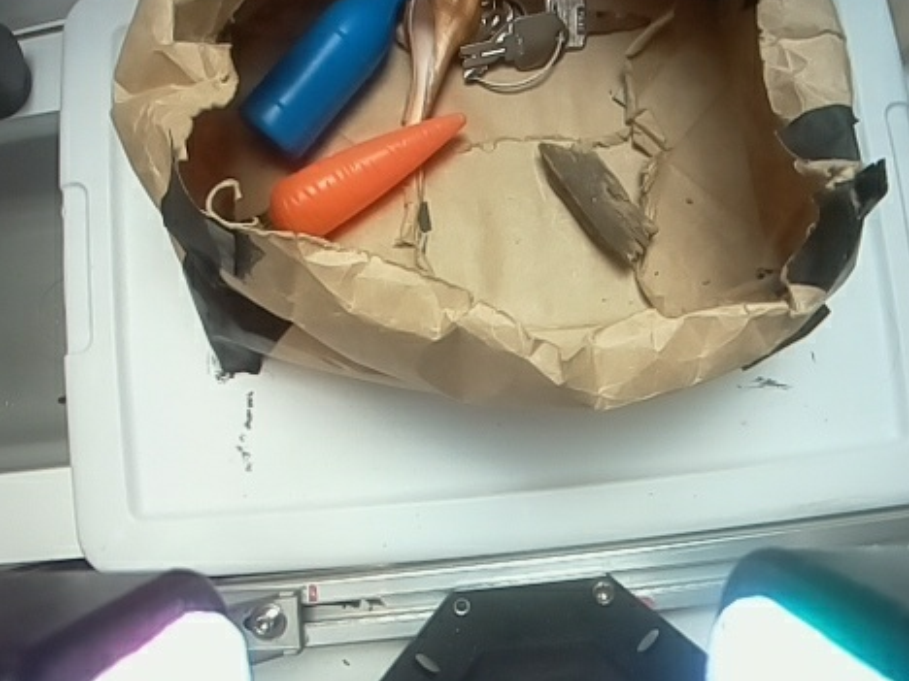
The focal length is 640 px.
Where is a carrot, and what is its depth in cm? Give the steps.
Pixel: (366, 175)
Edges: (354, 144), (383, 197)
Size in pixels = sqrt((383 - 354)^2 + (197 - 144)^2) = 60 px
Real size: about 2.6 cm
Distance from the camera = focal length * real size / size in pixels = 640 * 2.6 / 60 = 27.7 cm
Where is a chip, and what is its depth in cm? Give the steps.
Pixel: (595, 206)
Edges: (552, 144), (642, 257)
Size in pixels = sqrt((642 - 552)^2 + (257 - 144)^2) = 144 px
Real size: about 6.6 cm
Distance from the camera = focal length * real size / size in pixels = 640 * 6.6 / 144 = 29.3 cm
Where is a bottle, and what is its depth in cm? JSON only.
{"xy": [335, 53], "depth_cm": 28.6}
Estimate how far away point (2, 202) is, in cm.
31.3
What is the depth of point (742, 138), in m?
0.296
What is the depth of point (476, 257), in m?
0.302
